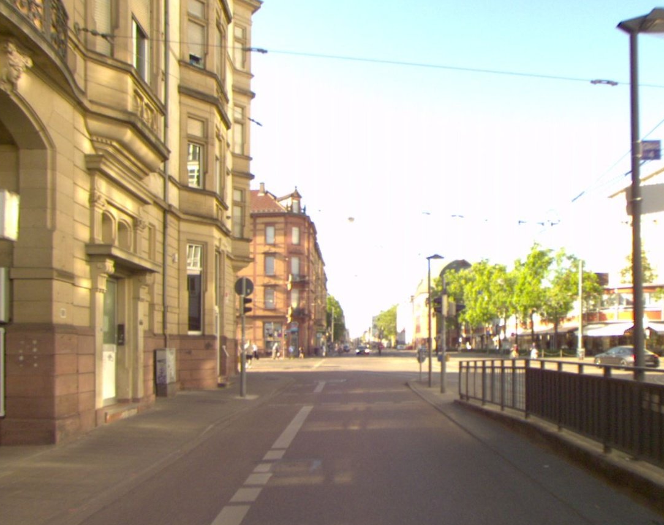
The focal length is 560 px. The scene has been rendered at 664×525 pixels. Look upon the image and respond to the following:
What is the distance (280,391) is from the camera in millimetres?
19301

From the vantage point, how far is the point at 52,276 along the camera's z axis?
8.81 metres

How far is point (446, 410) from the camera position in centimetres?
1337

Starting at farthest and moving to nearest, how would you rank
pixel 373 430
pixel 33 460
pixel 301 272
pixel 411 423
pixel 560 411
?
pixel 301 272 > pixel 411 423 > pixel 373 430 > pixel 33 460 > pixel 560 411

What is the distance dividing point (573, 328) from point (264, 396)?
5926cm

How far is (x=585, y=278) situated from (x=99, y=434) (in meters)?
62.3

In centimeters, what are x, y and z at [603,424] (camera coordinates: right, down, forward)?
(289, 171, 560)

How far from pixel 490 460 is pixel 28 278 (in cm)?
735

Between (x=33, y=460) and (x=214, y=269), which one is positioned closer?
(x=33, y=460)

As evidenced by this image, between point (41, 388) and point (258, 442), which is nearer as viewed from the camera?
point (41, 388)

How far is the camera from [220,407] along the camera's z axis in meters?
14.3

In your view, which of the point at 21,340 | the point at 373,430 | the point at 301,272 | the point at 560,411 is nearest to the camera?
the point at 560,411

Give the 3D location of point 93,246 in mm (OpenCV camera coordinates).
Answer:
(-4099, -223, 10044)

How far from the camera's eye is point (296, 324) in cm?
6509

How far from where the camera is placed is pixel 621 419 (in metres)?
5.13

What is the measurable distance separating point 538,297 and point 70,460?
63.7 metres

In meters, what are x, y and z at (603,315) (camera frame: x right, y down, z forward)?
(31.25, 6.16, 62.37)

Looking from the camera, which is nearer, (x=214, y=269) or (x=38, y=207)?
(x=38, y=207)

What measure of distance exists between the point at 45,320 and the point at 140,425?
3.10m

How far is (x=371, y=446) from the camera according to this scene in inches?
357

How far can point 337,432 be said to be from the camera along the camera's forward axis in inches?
406

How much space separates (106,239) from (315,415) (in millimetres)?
5787

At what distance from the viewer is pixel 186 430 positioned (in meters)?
10.4
